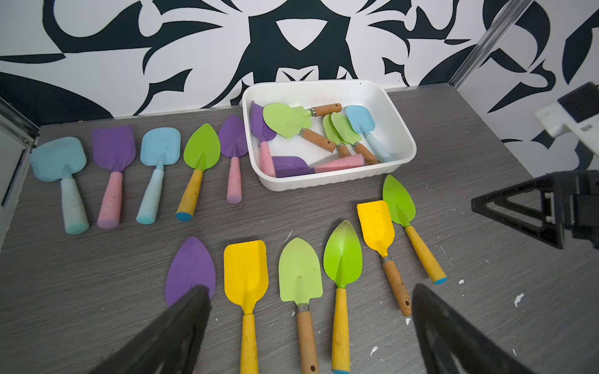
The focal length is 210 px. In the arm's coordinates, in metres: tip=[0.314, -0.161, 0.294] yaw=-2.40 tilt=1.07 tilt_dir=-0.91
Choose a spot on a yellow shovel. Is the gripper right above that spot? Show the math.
Yellow shovel: pixel (246, 271)
Spot straight below the gripper: (280, 321)
Gap right in the picture ≈ -0.059 m
Gap up in the picture ≈ 0.062 m
Picture right, in the arm's axes = (cos(yaw), sin(yaw)) = (cos(-2.40), sin(-2.40)) = (-0.737, -0.675)
Picture up, in the arm's axes = (-sin(yaw), cos(yaw)) = (0.675, -0.737)
Move = gap right * picture right + gap up * picture up = -0.059 * (-0.737, -0.675) + 0.062 * (0.675, -0.737) = (0.085, -0.006) m
Target = tip + move = (0.314, -0.161) + (0.085, -0.006) = (0.399, -0.167) m
Distance to move = sqrt(0.085^2 + (-0.006)^2) = 0.085 m
Lined up (within 0.02 m)? 0.085 >= 0.02, so no
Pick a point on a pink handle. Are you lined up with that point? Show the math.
Pink handle: pixel (109, 217)
Spot straight below the gripper: (280, 321)
Gap right in the picture ≈ -0.281 m
Gap up in the picture ≈ 0.129 m
Picture right, in the arm's axes = (cos(yaw), sin(yaw)) = (cos(-2.40), sin(-2.40)) = (-0.737, -0.675)
Picture up, in the arm's axes = (-sin(yaw), cos(yaw)) = (0.675, -0.737)
Move = gap right * picture right + gap up * picture up = -0.281 * (-0.737, -0.675) + 0.129 * (0.675, -0.737) = (0.294, 0.095) m
Target = tip + move = (0.314, -0.161) + (0.294, 0.095) = (0.608, -0.066) m
Distance to move = sqrt(0.294^2 + 0.095^2) = 0.309 m
Lined up (within 0.02 m)? 0.309 >= 0.02, so no
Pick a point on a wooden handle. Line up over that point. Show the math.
Wooden handle: pixel (402, 296)
Spot straight below the gripper: (280, 321)
Gap right in the picture ≈ 0.194 m
Gap up in the picture ≈ 0.031 m
Picture right, in the arm's axes = (cos(yaw), sin(yaw)) = (cos(-2.40), sin(-2.40)) = (-0.737, -0.675)
Picture up, in the arm's axes = (-sin(yaw), cos(yaw)) = (0.675, -0.737)
Move = gap right * picture right + gap up * picture up = 0.194 * (-0.737, -0.675) + 0.031 * (0.675, -0.737) = (-0.122, -0.154) m
Target = tip + move = (0.314, -0.161) + (-0.122, -0.154) = (0.192, -0.315) m
Distance to move = sqrt((-0.122)^2 + (-0.154)^2) = 0.196 m
Lined up already (within 0.02 m)? 0.196 >= 0.02, so no
